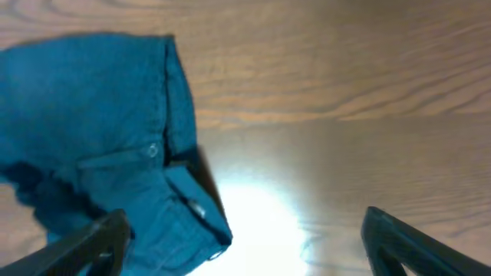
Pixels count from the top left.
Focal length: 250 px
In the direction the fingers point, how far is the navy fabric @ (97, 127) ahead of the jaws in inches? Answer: 13.4 inches.
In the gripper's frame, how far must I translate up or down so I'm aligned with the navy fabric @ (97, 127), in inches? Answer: 3.9 inches down.
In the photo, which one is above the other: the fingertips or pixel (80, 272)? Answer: The fingertips.
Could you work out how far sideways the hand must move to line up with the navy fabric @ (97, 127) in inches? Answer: 10.4 inches left.
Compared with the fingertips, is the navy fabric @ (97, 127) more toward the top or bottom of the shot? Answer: Top.
